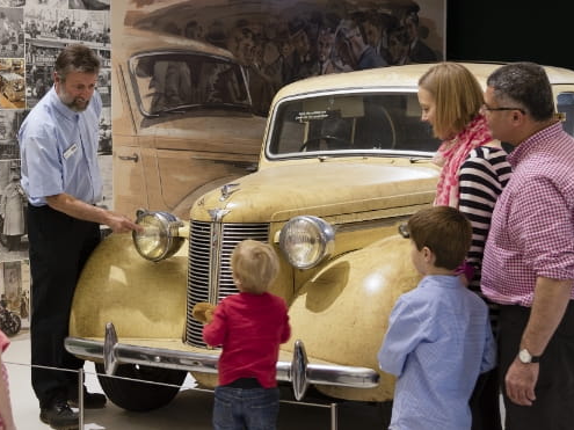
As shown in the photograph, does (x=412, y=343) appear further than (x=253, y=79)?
No

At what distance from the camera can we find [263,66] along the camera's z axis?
846 centimetres

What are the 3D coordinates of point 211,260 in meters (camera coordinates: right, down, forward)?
(-0.32, 0.19, 4.27)

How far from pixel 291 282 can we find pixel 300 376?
608mm

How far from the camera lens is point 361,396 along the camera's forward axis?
12.6ft

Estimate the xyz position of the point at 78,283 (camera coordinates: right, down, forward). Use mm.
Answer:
(-980, 321, 4717)

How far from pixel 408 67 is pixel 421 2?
4.02 metres

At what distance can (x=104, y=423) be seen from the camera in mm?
4808

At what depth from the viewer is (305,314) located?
4.02m

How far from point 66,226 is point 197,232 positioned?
2.31ft

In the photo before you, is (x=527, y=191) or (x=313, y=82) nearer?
(x=527, y=191)

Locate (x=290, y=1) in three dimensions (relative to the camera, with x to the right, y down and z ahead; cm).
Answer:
(3, -184, 866)

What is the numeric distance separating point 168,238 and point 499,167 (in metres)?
1.85

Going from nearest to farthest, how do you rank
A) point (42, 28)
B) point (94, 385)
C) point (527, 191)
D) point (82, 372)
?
point (527, 191), point (82, 372), point (94, 385), point (42, 28)

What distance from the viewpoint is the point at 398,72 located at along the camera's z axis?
5.60 m

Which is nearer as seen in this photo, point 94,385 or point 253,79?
point 94,385

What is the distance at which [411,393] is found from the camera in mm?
3270

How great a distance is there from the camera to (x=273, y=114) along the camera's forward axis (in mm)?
5949

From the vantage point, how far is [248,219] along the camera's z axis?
4226 millimetres

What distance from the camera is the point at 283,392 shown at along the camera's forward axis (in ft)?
17.6

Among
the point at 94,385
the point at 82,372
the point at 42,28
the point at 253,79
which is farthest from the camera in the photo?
the point at 253,79

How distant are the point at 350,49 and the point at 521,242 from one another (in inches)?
256

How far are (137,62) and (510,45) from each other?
370 cm
